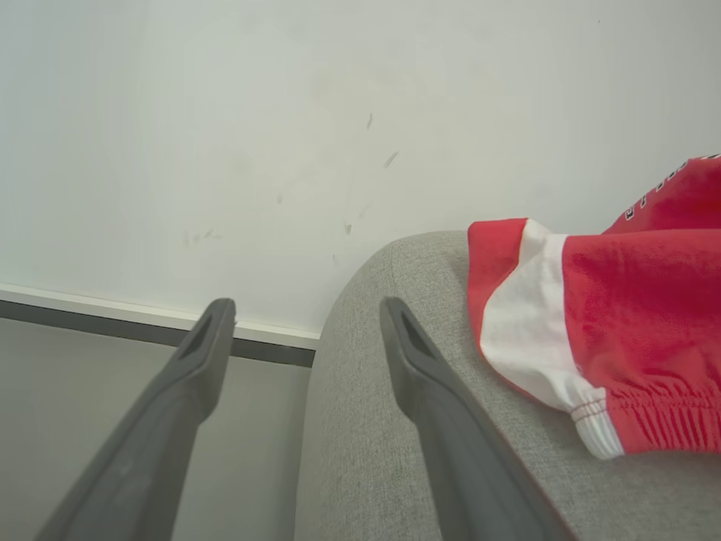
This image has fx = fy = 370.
Operator: What's the as-the-crow-flies distance from pixel column 584, row 518 to the seat near column 364, row 450?
[A] 0.045 metres
[B] 0.090 metres
Robot: [B]
Operator: Which is more close to camera, the seat near column 364, row 450 or pixel column 148, row 318?
[A] the seat near column 364, row 450
[B] pixel column 148, row 318
Robot: [A]
Operator: Can you tell how far pixel column 208, row 60 is from the camera?
[A] 0.370 metres
[B] 0.603 metres
Robot: [A]
Operator: Which is more close to camera, pixel column 244, row 218 or pixel column 410, row 29?
[A] pixel column 410, row 29
[B] pixel column 244, row 218
Robot: [A]
